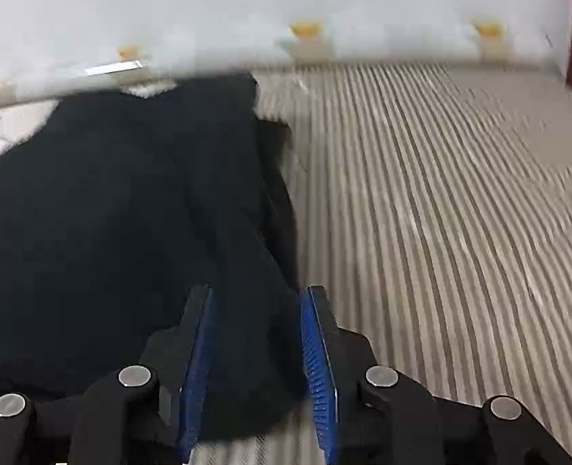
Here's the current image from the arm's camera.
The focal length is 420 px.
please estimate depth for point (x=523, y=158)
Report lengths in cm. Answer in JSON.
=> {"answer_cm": 34.1}
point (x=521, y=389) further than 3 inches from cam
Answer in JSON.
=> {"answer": true}
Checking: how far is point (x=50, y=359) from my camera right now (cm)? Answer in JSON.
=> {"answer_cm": 17.6}
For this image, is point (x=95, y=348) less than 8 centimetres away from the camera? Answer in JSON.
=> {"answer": false}
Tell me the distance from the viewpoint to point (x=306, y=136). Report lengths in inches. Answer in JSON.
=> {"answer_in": 15.4}
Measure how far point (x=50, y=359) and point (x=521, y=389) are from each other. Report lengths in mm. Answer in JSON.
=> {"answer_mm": 250}
